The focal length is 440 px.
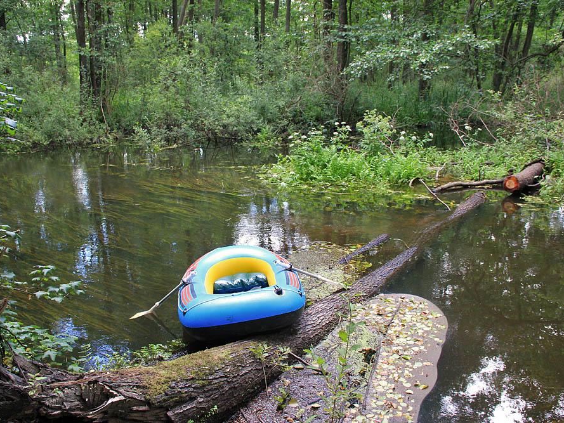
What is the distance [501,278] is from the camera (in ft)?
16.8

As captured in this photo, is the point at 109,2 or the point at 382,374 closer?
the point at 382,374

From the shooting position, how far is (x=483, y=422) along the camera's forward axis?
2899 mm

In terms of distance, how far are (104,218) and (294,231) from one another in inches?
123

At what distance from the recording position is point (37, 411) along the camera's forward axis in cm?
228

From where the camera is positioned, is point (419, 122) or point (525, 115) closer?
point (525, 115)

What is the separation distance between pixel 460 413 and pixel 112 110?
17510mm

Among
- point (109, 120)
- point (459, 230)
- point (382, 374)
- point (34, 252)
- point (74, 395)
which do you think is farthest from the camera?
point (109, 120)

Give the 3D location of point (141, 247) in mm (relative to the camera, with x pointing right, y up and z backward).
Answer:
(-1913, -492, -5945)

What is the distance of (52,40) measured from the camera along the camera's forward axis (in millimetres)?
22983

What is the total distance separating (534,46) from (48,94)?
24077 mm

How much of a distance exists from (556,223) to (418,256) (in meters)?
3.02

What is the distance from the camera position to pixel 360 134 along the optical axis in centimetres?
1615

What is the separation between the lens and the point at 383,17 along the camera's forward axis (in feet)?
54.4

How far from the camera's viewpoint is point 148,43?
17208 mm

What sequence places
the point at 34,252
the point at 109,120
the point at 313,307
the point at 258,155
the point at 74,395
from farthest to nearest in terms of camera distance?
1. the point at 109,120
2. the point at 258,155
3. the point at 34,252
4. the point at 313,307
5. the point at 74,395

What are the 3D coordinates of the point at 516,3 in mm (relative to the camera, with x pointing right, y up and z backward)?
(7938, 7054, -14783)

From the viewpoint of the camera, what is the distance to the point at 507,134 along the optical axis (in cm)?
1150

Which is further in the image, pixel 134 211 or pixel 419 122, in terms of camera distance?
pixel 419 122

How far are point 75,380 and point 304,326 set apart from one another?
1769 mm

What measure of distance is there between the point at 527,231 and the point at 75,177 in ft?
31.0

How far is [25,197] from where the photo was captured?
27.5 ft

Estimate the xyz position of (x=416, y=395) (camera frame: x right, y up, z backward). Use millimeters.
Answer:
(950, -1299, -3080)
